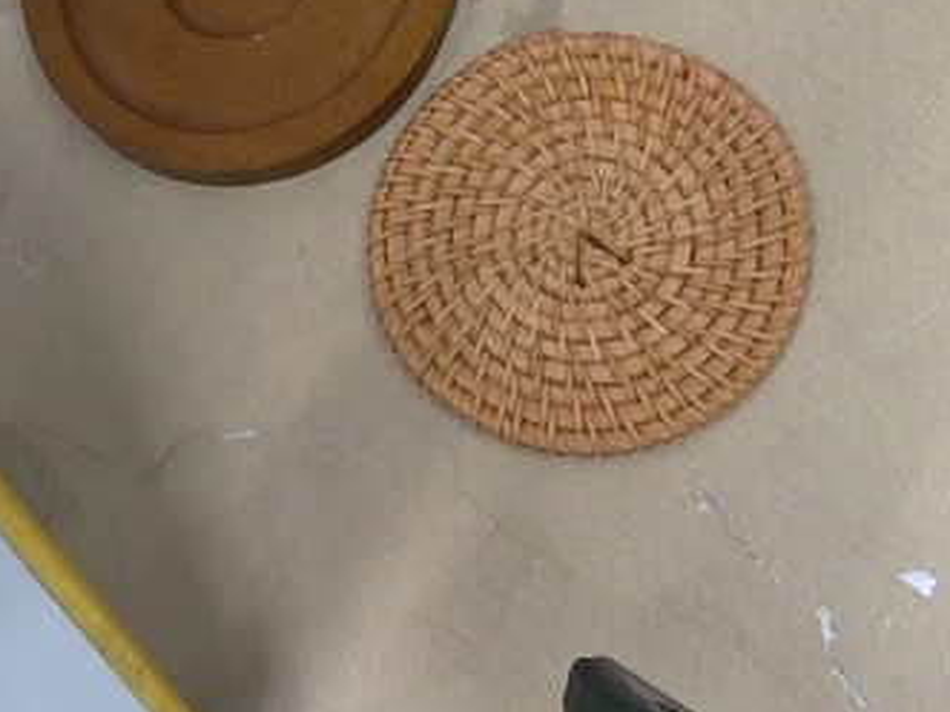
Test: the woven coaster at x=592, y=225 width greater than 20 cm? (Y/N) N
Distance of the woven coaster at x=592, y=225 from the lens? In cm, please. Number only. 25.4
